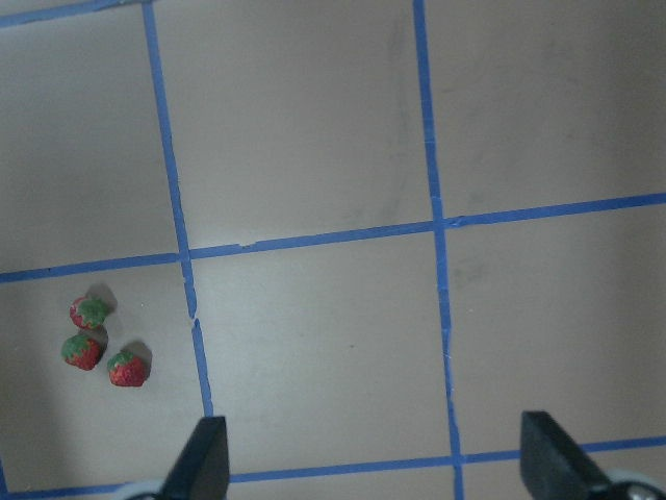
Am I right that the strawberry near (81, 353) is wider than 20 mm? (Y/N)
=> Y
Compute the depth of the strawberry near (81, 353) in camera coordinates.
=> 455 mm
